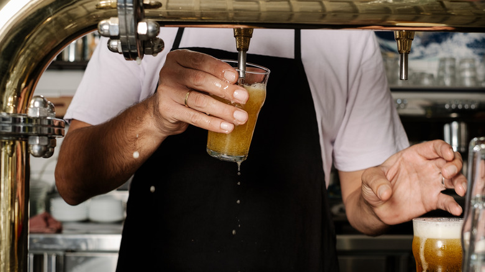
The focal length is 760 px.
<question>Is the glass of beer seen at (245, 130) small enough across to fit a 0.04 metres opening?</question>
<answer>Nope</answer>
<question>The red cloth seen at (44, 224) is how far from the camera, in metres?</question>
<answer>About 2.137 metres</answer>
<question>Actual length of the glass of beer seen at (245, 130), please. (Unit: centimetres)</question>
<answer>About 13.9 centimetres</answer>
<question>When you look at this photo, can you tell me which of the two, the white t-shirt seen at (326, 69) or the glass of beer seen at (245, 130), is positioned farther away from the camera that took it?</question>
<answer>The white t-shirt</answer>
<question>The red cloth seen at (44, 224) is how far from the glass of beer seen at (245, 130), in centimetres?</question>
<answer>About 124.3 centimetres</answer>
